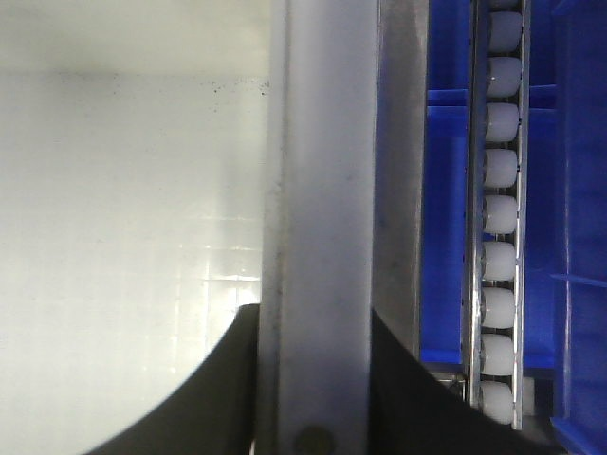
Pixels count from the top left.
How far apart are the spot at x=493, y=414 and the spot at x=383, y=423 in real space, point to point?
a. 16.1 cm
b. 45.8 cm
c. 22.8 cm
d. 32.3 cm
d.
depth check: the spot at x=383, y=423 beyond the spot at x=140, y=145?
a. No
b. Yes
a.
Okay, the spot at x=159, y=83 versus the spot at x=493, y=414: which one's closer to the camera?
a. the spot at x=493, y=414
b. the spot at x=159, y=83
b.
